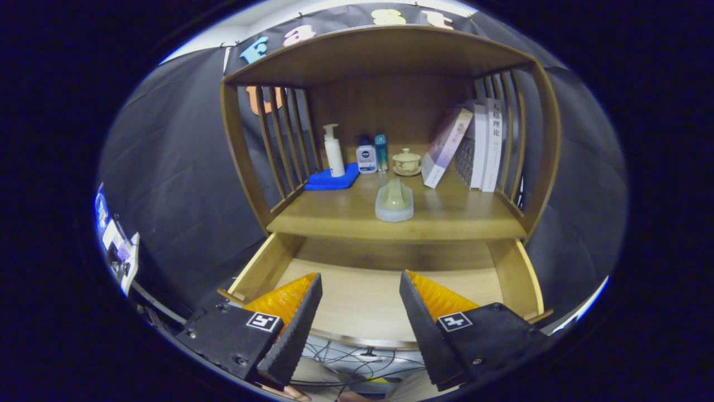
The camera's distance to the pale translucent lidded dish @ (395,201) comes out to thirteen inches.
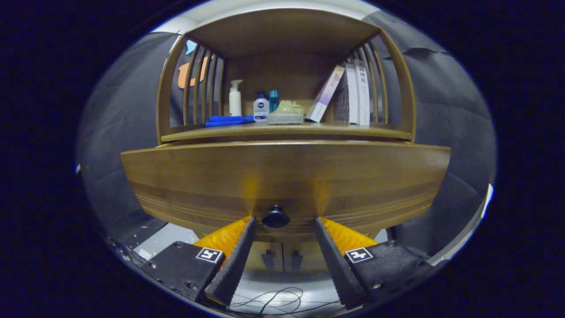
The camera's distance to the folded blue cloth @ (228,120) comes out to sixteen inches.
